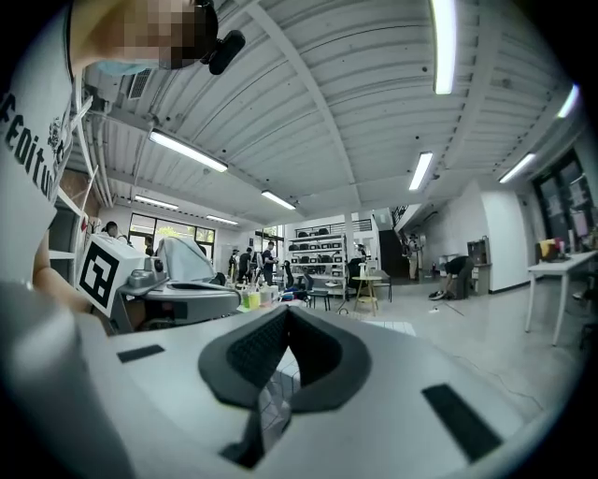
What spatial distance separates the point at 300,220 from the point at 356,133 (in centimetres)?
369.6

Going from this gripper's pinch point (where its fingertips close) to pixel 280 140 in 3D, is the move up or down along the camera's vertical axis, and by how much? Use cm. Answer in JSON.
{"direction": "up", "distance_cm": 166.1}

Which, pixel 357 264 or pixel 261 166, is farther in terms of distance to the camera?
pixel 357 264

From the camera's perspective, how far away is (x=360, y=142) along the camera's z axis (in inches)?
75.86

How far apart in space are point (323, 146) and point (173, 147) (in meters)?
2.304

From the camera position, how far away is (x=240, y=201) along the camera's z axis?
4.236 metres

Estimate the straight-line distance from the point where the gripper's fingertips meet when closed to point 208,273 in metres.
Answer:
0.658

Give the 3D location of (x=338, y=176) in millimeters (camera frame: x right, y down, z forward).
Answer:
(1120, -1452, 2929)

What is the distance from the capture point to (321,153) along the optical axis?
227.2cm

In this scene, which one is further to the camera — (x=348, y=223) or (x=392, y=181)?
(x=348, y=223)

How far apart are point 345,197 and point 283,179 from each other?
79.12 inches

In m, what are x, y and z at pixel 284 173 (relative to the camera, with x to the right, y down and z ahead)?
(-0.096, -1.455, 2.890)

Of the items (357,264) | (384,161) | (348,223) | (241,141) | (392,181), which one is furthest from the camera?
(348,223)

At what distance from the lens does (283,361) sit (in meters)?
0.492

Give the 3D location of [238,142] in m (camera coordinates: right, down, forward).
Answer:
(-0.823, -1.611, 1.981)

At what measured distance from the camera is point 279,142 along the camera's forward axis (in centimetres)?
204.3

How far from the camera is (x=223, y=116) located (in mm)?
1460

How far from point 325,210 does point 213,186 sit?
366.7 cm

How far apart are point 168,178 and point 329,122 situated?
3606mm

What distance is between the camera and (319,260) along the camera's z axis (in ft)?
14.730

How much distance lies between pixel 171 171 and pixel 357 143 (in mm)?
3787

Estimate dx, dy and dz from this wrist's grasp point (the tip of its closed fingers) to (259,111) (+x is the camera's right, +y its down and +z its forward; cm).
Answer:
(-38.2, -175.1, 135.4)

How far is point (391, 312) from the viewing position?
7.449 feet

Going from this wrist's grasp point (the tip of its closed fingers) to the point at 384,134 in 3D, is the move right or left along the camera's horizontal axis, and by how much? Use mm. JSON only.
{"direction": "right", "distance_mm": 1508}

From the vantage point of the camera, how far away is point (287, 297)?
108.7 cm

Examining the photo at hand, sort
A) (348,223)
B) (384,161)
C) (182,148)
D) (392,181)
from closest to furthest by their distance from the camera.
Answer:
(182,148) → (384,161) → (392,181) → (348,223)

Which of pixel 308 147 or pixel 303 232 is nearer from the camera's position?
pixel 308 147
